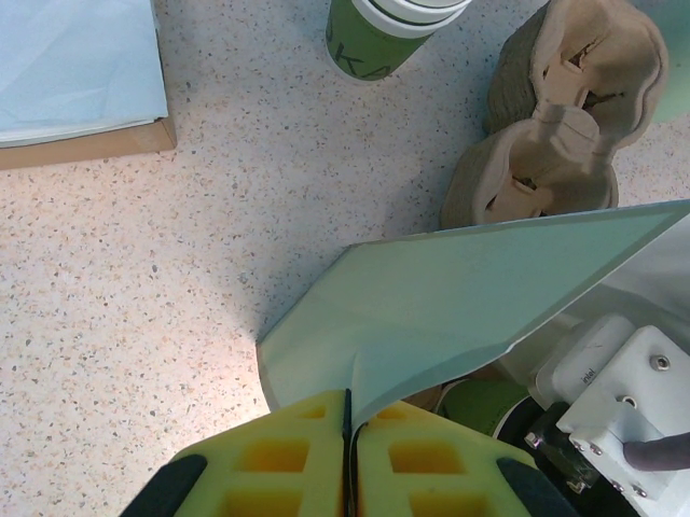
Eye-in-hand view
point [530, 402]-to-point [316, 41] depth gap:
12 centimeters
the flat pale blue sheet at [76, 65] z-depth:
25 centimeters
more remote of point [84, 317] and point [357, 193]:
point [357, 193]
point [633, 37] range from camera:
31 centimeters
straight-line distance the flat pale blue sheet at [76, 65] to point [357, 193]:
21 centimeters
